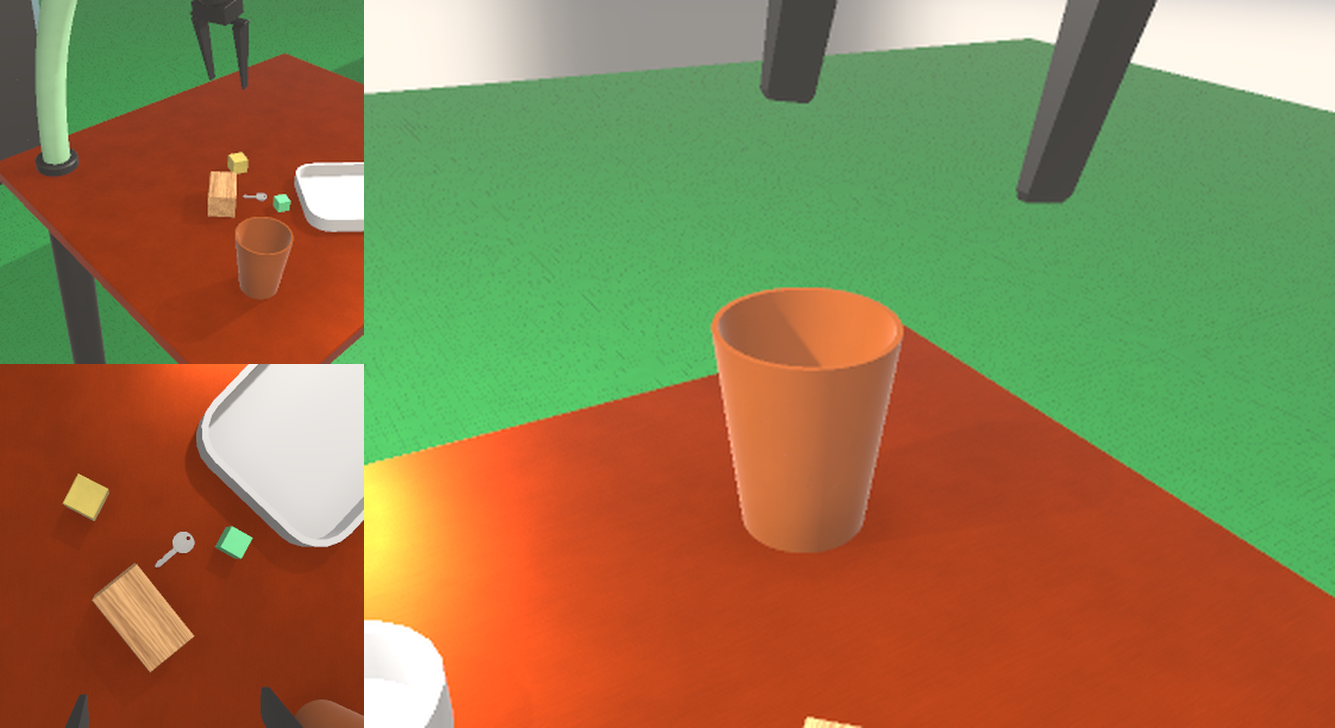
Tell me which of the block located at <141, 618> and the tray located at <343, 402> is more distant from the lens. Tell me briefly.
the tray
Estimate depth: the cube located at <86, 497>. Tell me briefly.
The cube located at <86, 497> sits about 372 mm away.
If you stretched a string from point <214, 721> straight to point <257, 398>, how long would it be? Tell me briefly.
About 331 mm, straight-line.
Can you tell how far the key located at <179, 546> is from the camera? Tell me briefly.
It's 414 mm away.
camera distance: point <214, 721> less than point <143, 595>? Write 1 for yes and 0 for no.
0
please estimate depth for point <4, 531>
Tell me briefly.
About 390 mm from the camera.
